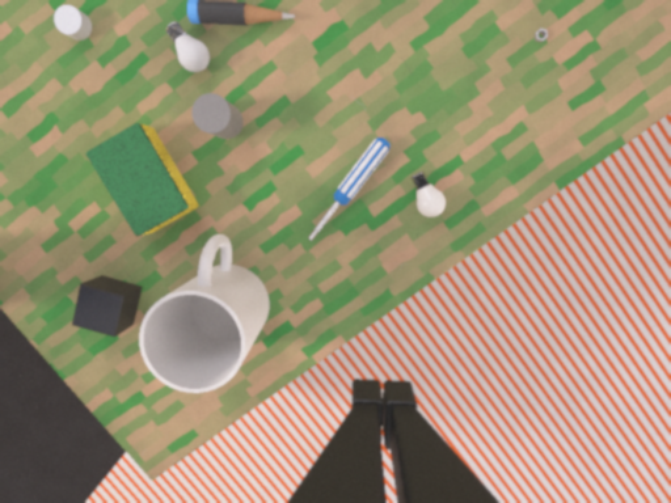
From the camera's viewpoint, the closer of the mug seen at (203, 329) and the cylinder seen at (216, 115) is the cylinder.
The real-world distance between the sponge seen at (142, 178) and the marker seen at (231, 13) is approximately 16 centimetres.
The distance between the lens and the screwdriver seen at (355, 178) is 41 centimetres.
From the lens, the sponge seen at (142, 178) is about 40 centimetres away.
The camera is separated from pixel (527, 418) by 114 centimetres.
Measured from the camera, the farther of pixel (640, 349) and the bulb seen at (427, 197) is pixel (640, 349).
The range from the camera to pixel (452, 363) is 112 centimetres.
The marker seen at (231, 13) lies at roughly 39 centimetres from the camera.
